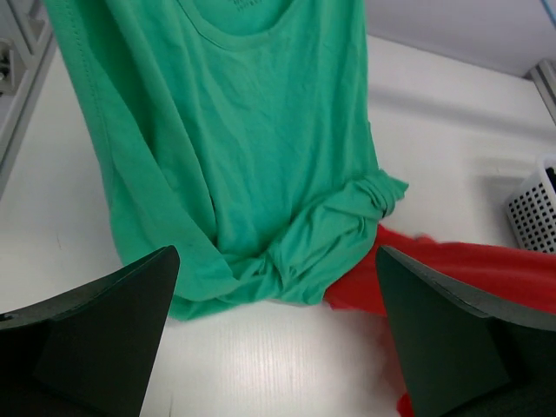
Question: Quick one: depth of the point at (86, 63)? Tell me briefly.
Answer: Looks like 20 cm.

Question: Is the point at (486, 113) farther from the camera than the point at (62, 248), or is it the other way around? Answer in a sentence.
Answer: The point at (486, 113) is farther.

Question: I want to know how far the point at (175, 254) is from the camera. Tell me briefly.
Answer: About 15 cm.

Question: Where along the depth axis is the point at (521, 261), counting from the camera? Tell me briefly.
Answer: Somewhere near 32 cm.

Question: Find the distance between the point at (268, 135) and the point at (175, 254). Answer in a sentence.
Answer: My estimate is 27 cm.

